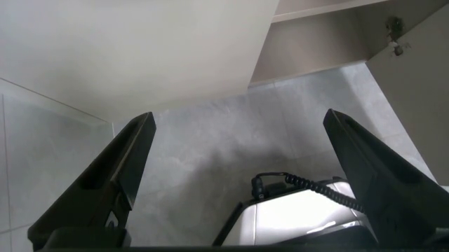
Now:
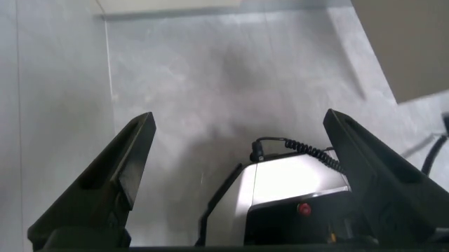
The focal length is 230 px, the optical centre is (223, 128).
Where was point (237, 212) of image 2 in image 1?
out of view
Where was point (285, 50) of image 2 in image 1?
[299, 122]
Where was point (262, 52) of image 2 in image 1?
[275, 128]
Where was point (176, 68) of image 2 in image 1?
[185, 159]
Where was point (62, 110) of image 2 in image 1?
out of view
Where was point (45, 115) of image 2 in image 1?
out of view
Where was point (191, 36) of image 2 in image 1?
[198, 121]
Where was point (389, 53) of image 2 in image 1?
[421, 133]
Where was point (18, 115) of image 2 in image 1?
out of view
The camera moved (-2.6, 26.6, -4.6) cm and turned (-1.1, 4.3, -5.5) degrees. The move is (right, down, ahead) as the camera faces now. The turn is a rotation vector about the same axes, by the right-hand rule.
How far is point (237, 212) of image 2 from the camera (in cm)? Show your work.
Same point in image 1: out of view, so can't triangulate
Depth by eye ≈ 48.3 cm
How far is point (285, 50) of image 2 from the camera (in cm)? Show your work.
Same point in image 1: (299, 122)
Lens distortion: small
With the camera's turn undone = (299, 122) rotated by (1.1, -4.3, 5.5) degrees = (281, 124)
Disparity in y = 124 - 50 = 74 px
Pixels from centre = 124 - 128 = -4 px
Depth = (focal length * move down - pixels from centre * move ahead) / disparity = (230 * 26.6 - (-4) * (-4.6)) / 74 = (6118 - 18.4) / 74 = 6099.6 / 74 = 82.4 cm
